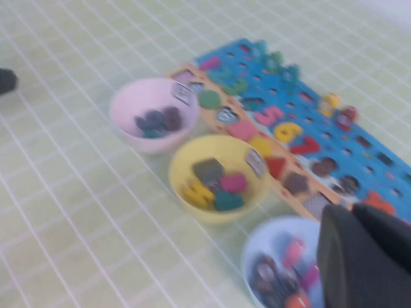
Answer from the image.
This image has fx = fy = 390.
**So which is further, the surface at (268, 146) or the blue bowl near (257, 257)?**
My answer is the surface at (268, 146).

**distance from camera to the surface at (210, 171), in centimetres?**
Close to 49.6 cm.

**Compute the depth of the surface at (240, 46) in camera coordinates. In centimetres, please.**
Approximately 67.2 cm.

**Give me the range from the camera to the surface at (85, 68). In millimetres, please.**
Maybe 631 mm.

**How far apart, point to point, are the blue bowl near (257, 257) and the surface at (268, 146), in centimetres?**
They're about 16.6 cm apart.

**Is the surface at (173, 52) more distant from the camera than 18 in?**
yep

